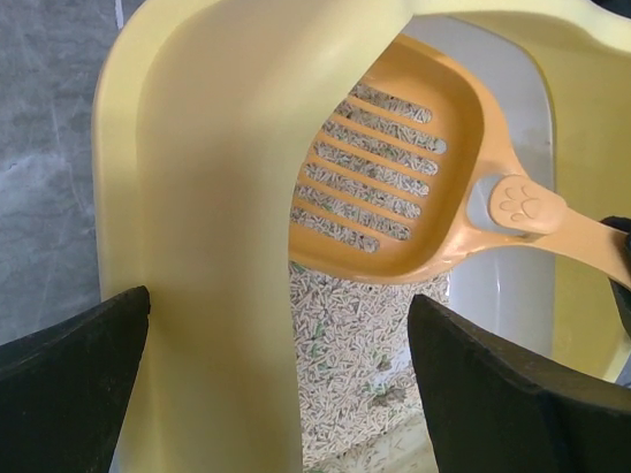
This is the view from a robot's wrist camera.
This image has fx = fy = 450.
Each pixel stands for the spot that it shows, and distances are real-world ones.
From the spot at pixel (550, 188) to the spot at pixel (426, 4) it is two hundred twenty-one millimetres.
Looking at the spot at pixel (550, 188) and the spot at pixel (426, 4), the camera sits closer to the spot at pixel (426, 4).
Measured from the camera, the spot at pixel (248, 243) is one hundred ten millimetres away.
